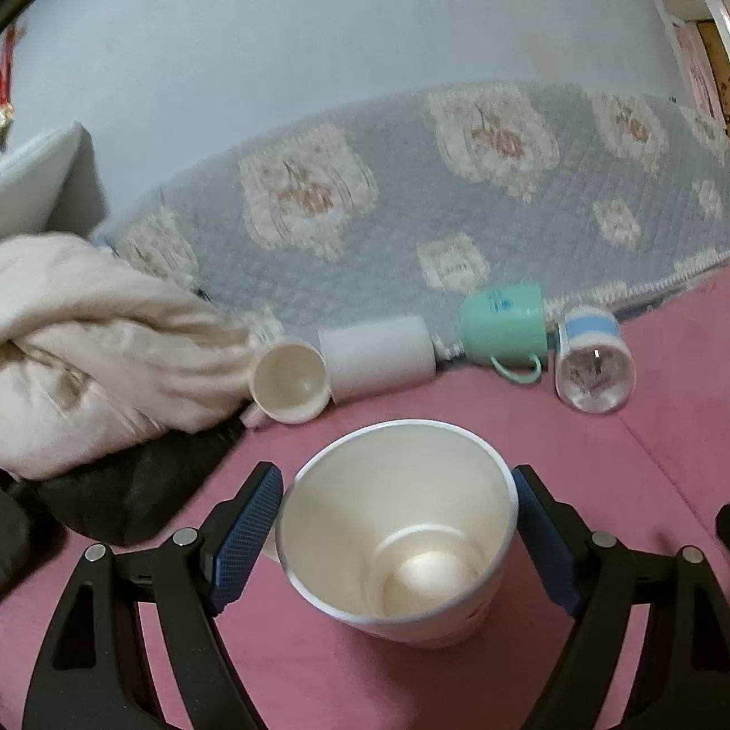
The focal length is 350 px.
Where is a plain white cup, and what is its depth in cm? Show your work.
Position in the image: (288, 381)
Edges: (279, 341), (287, 423)
Apparent size = √((287 − 279)² + (423 − 341)²) = 82 px
Actual size ≈ 8.3 cm
Distance from the camera = focal length × actual size ÷ apparent size = 350 × 8.3 ÷ 82 = 35.4 cm
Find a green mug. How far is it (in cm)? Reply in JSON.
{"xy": [500, 323], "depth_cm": 32.5}
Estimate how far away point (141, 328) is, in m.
0.27
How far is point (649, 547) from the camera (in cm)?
15.8
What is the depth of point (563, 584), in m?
0.07
